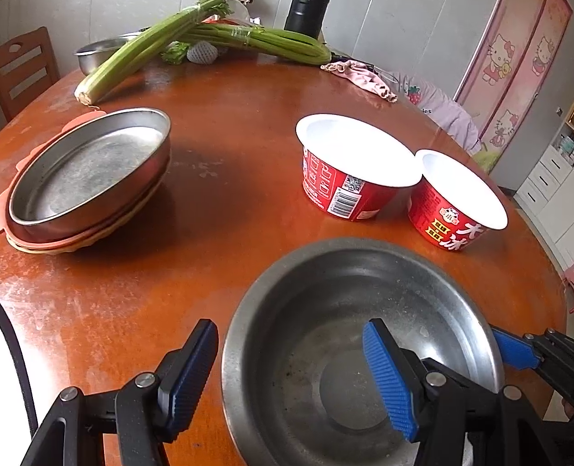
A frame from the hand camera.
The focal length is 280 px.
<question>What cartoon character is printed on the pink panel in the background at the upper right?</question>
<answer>The pink panel has Hello Kitty printed on it.</answer>
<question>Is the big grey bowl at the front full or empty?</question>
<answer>The big grey bowl at the front is empty.</answer>
<question>I'd like to know the distance between the spot at 269,463 and the steel bowl at 332,324. Roughly is fine.</question>
<answer>~88 mm</answer>
<question>i need the depth for the steel bowl at 332,324
Roughly is fine.</question>
<answer>The steel bowl at 332,324 sits about 149 mm away.</answer>
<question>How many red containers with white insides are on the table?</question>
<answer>There are two red containers with white insides.</answer>
